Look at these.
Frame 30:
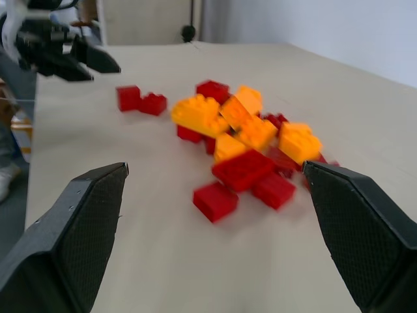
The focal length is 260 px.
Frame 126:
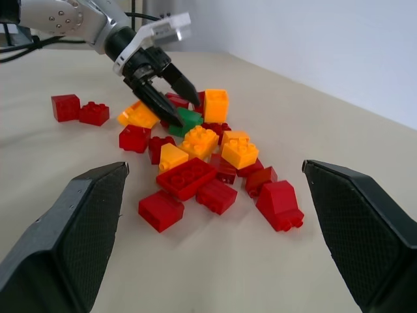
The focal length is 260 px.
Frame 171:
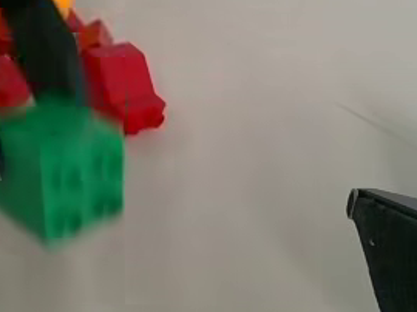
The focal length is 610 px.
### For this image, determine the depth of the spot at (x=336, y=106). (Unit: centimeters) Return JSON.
{"value_cm": 39.8}

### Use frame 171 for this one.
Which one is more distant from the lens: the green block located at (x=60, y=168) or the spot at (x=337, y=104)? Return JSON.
{"value": "spot at (x=337, y=104)"}

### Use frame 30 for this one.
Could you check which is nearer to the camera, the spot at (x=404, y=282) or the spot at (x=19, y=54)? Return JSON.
{"value": "spot at (x=404, y=282)"}

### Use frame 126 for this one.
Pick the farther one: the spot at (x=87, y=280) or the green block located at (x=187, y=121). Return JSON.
{"value": "green block located at (x=187, y=121)"}

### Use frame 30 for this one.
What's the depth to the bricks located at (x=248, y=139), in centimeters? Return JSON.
{"value_cm": 29.5}

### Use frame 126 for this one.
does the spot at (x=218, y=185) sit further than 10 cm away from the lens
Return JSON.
{"value": true}

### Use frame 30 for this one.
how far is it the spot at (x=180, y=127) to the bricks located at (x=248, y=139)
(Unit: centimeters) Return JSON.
{"value_cm": 8.1}

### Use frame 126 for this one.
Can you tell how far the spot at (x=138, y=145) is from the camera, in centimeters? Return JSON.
{"value_cm": 30.7}

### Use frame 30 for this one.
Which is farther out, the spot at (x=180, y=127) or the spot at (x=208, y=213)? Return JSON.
{"value": "spot at (x=180, y=127)"}

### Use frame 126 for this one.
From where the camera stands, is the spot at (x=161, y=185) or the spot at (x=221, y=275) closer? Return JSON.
{"value": "spot at (x=221, y=275)"}

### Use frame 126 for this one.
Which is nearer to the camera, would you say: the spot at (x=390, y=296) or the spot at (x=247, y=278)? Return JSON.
{"value": "spot at (x=390, y=296)"}

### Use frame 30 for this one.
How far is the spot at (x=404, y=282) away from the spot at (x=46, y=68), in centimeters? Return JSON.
{"value_cm": 36.6}

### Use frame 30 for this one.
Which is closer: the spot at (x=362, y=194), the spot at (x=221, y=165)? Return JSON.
{"value": "spot at (x=362, y=194)"}

